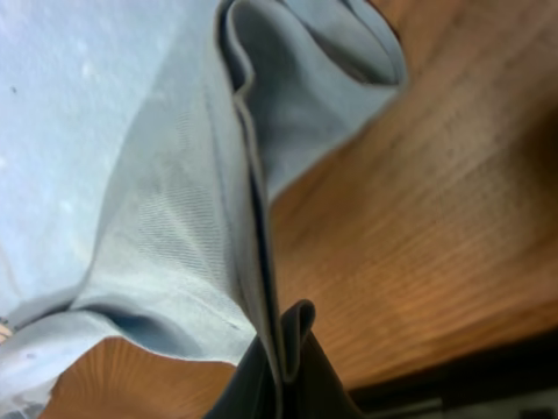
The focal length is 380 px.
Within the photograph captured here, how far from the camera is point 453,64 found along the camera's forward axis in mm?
104

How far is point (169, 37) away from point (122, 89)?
31 millimetres

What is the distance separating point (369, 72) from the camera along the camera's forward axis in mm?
111

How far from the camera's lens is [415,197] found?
0.139m

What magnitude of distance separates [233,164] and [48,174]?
0.103 metres

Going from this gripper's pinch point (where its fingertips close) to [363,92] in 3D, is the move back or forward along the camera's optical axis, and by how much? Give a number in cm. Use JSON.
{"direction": "forward", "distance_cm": 1.9}

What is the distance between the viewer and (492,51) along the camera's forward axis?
0.326 feet

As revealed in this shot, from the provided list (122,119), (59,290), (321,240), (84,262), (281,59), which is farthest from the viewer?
(59,290)

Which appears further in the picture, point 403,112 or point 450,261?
point 450,261

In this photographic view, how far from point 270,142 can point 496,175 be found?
0.256 ft

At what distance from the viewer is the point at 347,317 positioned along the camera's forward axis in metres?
0.206

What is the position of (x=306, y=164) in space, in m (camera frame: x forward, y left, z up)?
(0.141, -0.010, 0.017)

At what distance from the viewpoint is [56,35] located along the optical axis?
13.0cm

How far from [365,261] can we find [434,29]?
0.331 ft

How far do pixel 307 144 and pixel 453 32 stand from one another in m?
0.057

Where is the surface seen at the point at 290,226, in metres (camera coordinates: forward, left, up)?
(0.167, -0.005, -0.007)

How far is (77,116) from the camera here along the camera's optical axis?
15.4cm

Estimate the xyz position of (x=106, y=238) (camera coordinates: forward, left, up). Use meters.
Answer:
(0.208, 0.095, -0.016)

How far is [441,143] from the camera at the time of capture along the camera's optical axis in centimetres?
12.2

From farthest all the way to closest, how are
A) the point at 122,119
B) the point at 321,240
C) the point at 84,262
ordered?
the point at 84,262, the point at 321,240, the point at 122,119

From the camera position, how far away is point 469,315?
0.585 ft

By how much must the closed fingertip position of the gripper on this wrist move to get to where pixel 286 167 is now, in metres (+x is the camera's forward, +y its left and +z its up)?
(0.049, -0.002, 0.051)

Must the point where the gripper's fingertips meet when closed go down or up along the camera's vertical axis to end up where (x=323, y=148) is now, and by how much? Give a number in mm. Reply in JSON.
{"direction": "up", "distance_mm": 56}

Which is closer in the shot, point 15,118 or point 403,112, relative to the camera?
point 403,112

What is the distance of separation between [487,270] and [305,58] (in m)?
0.114

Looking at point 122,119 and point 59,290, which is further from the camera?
point 59,290

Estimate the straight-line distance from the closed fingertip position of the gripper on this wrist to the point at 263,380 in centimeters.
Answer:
3.0
